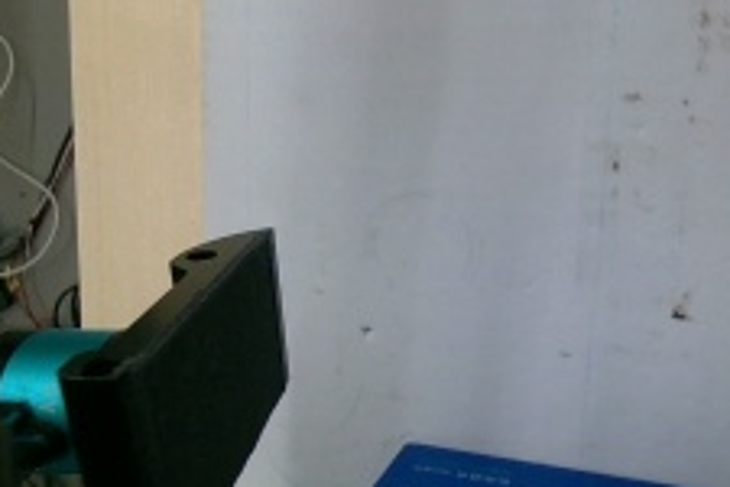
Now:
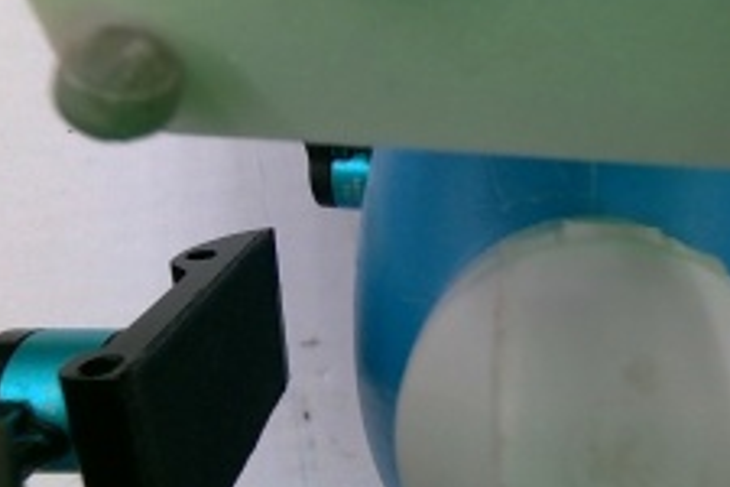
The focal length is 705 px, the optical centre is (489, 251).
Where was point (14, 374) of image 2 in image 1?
on the gripper
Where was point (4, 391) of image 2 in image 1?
on the gripper
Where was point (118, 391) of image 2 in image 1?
on the gripper
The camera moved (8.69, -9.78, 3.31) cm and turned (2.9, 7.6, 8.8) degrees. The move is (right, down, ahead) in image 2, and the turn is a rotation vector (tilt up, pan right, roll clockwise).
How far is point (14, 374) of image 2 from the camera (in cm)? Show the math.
In image 1: it moves with the camera, so can't triangulate
Depth by eye ~ 9.4 cm
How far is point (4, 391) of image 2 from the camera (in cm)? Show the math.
In image 1: it moves with the camera, so can't triangulate
Depth by eye ~ 9.3 cm
